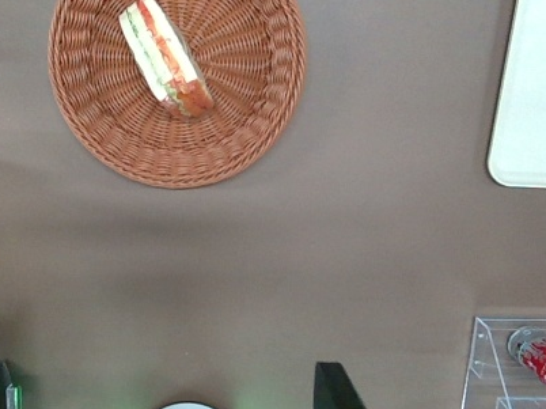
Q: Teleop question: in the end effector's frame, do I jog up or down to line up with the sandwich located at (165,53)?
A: Up
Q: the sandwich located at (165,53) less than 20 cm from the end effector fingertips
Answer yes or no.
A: No
